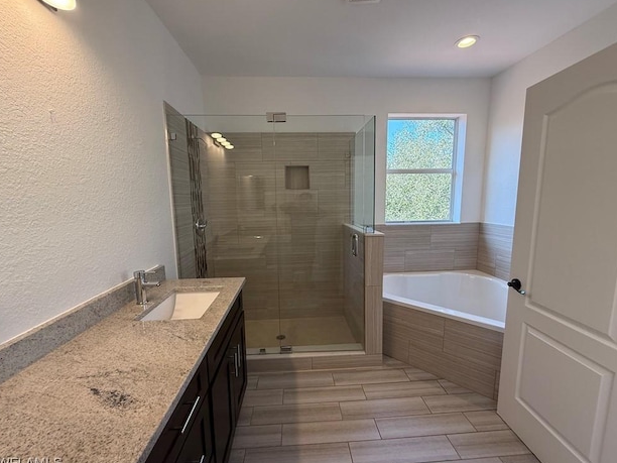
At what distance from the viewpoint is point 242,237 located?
9.57 feet

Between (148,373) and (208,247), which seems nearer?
(148,373)

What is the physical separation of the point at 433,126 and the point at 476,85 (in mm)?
568

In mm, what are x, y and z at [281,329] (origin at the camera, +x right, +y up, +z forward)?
(-271, -981, 2632)

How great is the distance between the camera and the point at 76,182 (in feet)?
3.54

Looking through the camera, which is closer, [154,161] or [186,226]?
[154,161]

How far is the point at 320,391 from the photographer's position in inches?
77.0

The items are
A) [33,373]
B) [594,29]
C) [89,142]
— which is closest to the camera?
[33,373]

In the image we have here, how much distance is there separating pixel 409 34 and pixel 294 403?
2.86m

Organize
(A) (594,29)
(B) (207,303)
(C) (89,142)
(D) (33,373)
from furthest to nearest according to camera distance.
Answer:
(A) (594,29), (B) (207,303), (C) (89,142), (D) (33,373)

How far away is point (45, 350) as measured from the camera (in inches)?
35.4

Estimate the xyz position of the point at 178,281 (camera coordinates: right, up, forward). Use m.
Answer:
(-0.86, -0.34, 1.75)

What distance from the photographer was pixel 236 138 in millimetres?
2770

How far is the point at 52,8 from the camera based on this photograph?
3.24 ft

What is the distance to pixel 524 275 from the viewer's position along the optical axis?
4.90 feet

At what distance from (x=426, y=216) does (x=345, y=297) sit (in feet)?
4.61

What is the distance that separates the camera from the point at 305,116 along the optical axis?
265cm

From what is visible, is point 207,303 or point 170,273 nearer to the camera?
point 207,303

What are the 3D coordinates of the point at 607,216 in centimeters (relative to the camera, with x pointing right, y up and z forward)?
(121, 6, 108)

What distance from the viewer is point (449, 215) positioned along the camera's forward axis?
3175 mm

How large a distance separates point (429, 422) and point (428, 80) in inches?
123

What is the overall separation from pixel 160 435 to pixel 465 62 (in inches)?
132

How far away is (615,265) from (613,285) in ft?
0.27
